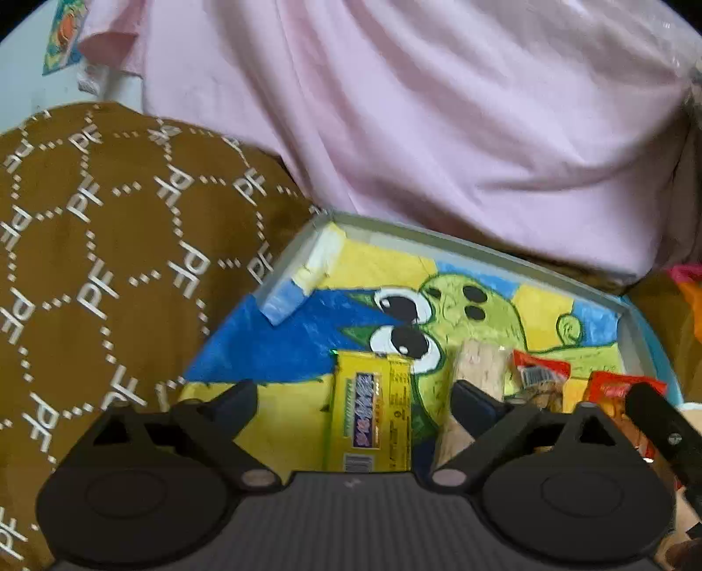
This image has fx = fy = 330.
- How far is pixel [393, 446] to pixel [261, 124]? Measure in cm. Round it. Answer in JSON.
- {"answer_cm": 31}
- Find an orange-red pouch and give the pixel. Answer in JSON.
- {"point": [614, 391]}
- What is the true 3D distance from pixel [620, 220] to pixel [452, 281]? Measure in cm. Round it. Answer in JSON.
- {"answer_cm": 27}
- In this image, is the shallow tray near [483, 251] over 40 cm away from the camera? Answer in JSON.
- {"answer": false}
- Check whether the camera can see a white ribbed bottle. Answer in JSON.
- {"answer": false}
